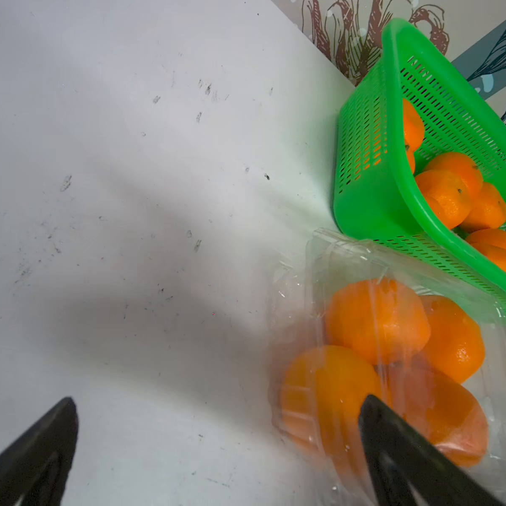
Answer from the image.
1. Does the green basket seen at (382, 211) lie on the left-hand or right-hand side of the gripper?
Right.
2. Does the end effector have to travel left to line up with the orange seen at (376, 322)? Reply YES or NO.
NO.
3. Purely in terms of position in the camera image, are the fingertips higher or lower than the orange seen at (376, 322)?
Lower.
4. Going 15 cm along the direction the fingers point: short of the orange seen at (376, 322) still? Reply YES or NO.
NO.
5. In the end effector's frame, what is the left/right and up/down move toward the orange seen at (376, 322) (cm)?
Right: 11.5 cm, then down: 4.9 cm.
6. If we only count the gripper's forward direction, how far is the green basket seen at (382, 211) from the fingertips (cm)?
18.3 cm.
